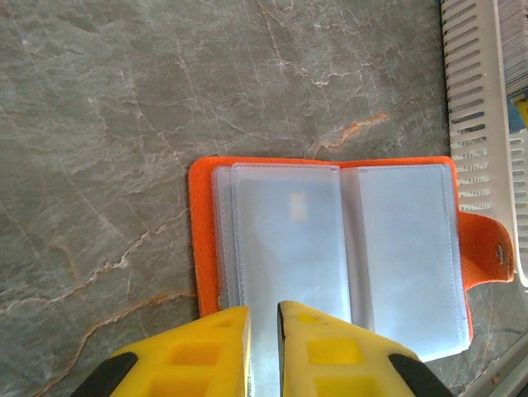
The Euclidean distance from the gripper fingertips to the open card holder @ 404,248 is ninety-two millimetres.
